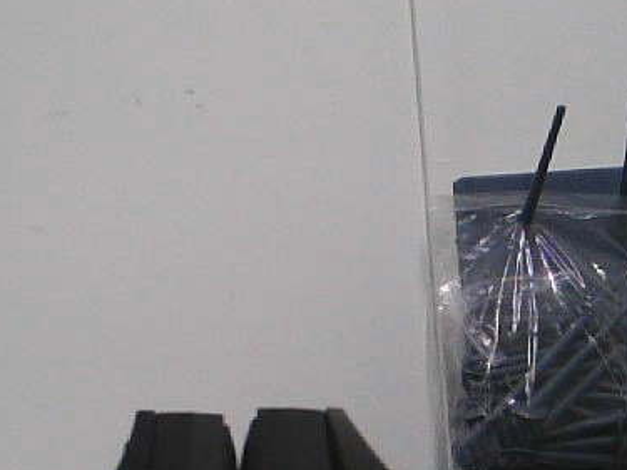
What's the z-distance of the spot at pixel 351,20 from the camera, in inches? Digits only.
34.5
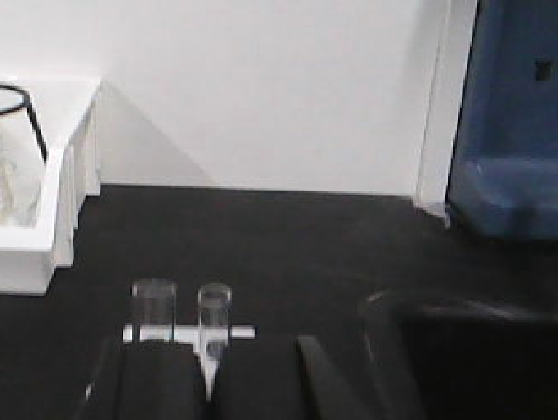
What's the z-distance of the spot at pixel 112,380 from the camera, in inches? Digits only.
4.1
